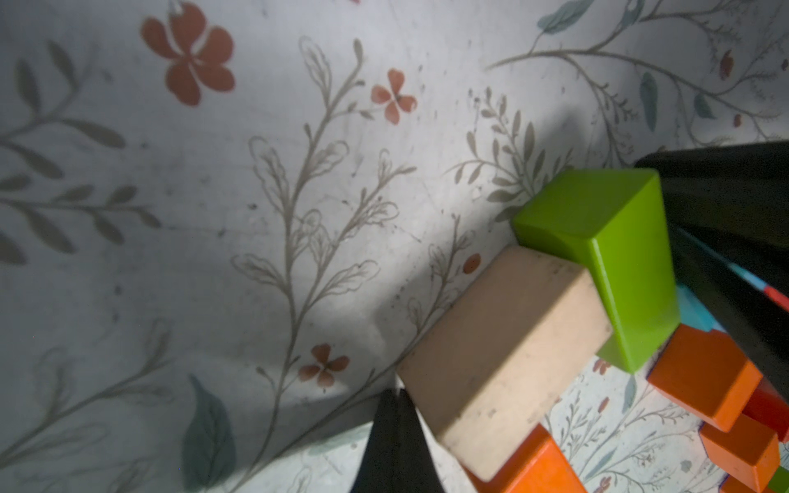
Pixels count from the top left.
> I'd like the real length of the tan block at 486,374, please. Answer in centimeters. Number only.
5.8
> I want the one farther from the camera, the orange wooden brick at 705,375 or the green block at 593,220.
orange wooden brick
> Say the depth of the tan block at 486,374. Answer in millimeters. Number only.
72
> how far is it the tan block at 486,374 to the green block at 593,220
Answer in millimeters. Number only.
49
